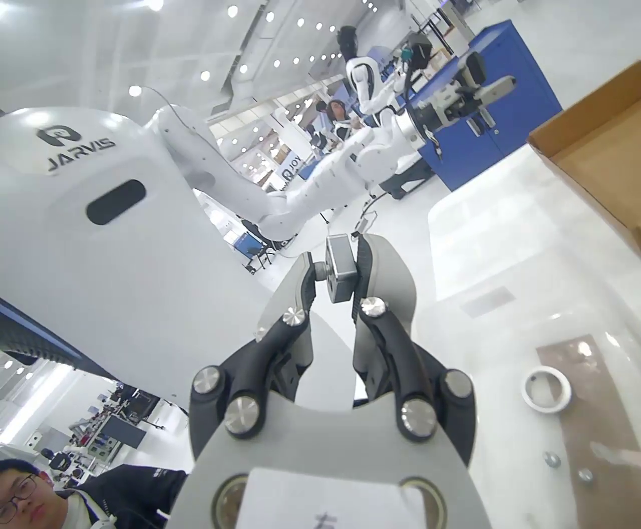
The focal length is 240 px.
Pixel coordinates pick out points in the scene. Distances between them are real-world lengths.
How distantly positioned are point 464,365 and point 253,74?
6647mm

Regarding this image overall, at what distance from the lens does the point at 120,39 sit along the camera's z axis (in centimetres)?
273.4

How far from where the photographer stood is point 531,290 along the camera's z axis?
28.7 cm

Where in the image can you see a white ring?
(545, 390)

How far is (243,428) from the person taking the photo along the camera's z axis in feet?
0.177

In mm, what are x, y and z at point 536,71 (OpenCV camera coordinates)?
(919, -825, 1026)

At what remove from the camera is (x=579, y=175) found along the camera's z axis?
15.35 inches

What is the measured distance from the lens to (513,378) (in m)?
0.288

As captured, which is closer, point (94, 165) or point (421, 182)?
point (94, 165)

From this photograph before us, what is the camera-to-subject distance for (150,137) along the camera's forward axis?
317 millimetres

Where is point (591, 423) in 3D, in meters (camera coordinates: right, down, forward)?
(0.249, 0.163, 0.210)

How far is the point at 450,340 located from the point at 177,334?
37.8cm

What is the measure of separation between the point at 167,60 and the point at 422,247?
4.758 m

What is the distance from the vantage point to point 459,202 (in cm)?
59.0

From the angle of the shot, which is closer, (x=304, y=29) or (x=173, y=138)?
(x=173, y=138)

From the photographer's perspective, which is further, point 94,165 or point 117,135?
point 117,135

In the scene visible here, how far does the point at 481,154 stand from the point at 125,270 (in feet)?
5.265

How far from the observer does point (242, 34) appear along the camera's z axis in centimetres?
418.5
